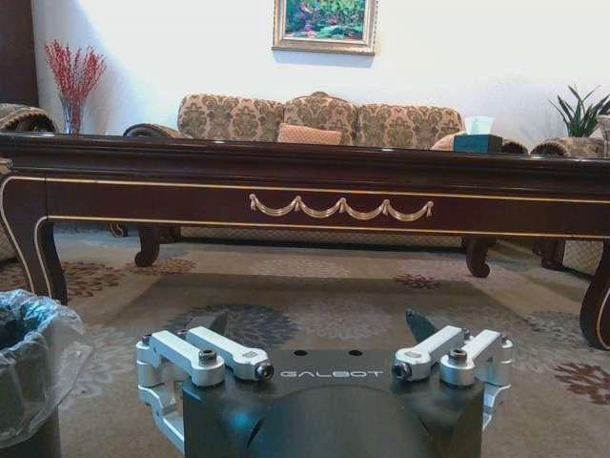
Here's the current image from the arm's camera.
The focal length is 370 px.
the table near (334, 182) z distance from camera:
0.9 m
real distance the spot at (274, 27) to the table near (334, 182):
2.4 m
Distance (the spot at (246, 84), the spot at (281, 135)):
0.7 m
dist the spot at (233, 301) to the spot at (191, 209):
0.5 m
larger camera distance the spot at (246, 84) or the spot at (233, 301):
the spot at (246, 84)
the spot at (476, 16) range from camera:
2.9 m
